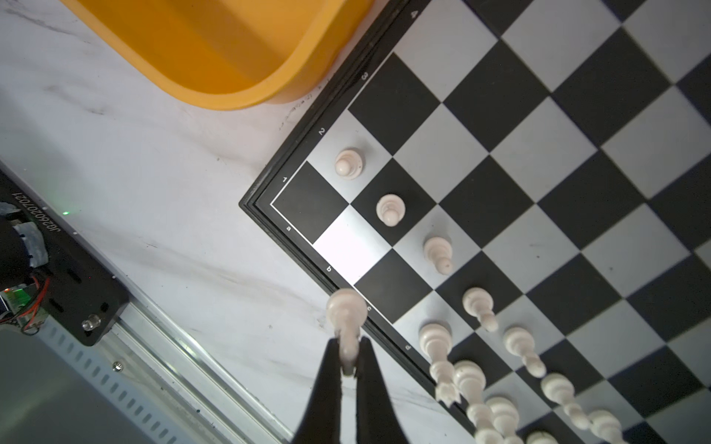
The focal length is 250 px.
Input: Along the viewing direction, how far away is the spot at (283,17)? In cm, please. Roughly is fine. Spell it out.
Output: Fifteen centimetres
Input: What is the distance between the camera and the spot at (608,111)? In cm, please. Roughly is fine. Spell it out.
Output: Twelve centimetres
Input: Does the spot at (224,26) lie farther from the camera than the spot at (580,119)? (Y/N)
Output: Y
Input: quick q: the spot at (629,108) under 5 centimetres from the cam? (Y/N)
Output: N
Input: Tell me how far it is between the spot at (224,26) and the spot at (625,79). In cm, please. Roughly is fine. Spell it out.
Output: Twenty-two centimetres
